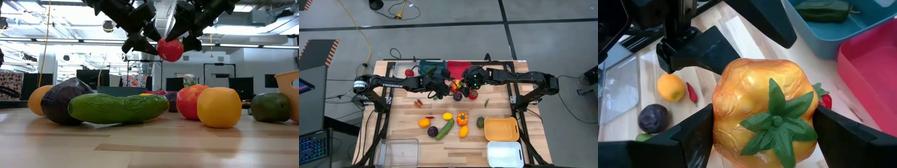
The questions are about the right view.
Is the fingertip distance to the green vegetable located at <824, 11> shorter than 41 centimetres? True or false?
true

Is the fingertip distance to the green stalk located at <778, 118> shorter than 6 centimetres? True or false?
true

